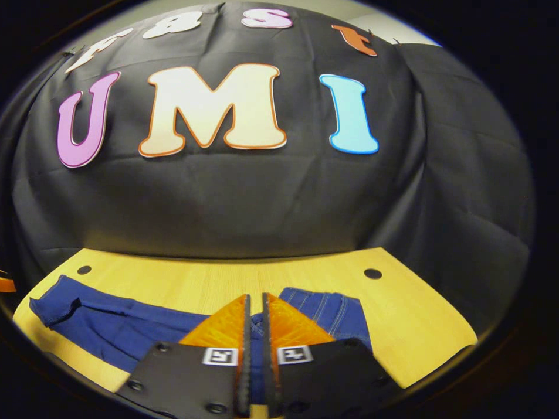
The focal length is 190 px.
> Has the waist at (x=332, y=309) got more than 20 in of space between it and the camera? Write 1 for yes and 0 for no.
0
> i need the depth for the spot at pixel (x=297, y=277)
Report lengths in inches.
18.4 in
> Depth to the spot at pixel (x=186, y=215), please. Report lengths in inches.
17.3 in
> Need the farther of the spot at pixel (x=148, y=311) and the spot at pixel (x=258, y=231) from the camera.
the spot at pixel (x=258, y=231)
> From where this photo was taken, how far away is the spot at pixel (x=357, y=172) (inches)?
20.1 in
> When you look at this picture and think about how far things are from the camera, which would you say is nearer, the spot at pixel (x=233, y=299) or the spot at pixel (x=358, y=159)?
the spot at pixel (x=233, y=299)
